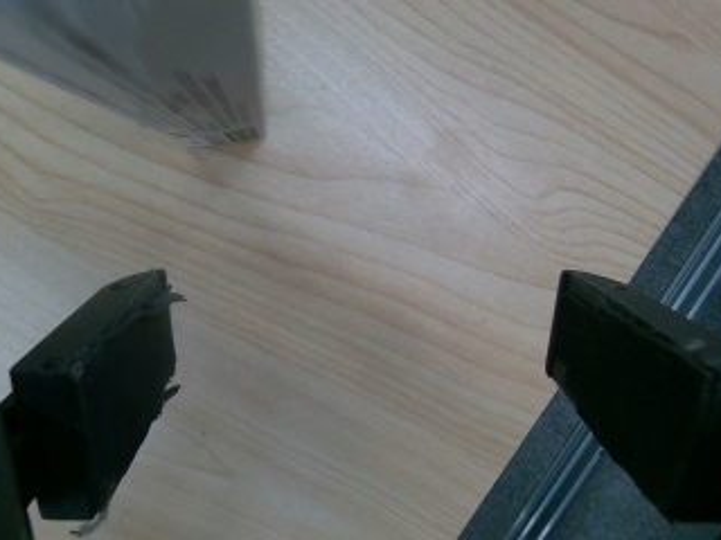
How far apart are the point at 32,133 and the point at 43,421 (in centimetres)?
12.7

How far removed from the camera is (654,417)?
0.072 m

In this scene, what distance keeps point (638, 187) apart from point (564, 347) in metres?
0.136

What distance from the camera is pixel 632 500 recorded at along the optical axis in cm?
105.7

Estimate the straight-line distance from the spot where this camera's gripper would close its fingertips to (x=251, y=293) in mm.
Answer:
73

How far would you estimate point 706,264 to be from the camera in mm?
976

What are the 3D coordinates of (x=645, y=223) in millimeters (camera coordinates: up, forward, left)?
(18, 204, -113)

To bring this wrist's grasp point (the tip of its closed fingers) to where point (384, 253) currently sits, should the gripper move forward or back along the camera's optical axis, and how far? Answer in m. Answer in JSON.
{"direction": "forward", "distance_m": 0.070}

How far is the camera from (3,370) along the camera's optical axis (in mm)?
160

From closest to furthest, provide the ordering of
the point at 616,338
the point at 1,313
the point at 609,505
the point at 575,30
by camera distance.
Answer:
the point at 616,338 → the point at 1,313 → the point at 575,30 → the point at 609,505

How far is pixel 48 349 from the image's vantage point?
6.4 centimetres

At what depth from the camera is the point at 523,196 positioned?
191 mm

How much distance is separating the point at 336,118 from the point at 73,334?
0.124 metres

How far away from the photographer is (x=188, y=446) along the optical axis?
17.9 cm

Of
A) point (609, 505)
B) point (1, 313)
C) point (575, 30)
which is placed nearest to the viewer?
point (1, 313)

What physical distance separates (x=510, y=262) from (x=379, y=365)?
0.211ft

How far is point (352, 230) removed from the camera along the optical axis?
7.02 inches

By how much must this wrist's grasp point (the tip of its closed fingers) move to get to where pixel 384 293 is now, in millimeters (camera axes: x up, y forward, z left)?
(-2, 73, -9)

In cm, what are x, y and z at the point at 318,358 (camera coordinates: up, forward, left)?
(-3.4, 18.4, 1.6)

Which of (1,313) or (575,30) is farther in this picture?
(575,30)

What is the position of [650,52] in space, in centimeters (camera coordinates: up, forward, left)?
(8.1, 19.1, -10.8)

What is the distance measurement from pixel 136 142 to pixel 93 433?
0.119 m

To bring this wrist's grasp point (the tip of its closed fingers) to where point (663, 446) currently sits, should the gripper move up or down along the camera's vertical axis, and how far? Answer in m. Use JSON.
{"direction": "down", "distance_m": 0.018}

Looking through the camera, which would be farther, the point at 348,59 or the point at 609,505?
the point at 609,505

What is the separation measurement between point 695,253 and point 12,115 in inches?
43.42

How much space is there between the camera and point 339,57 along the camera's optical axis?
0.166 meters
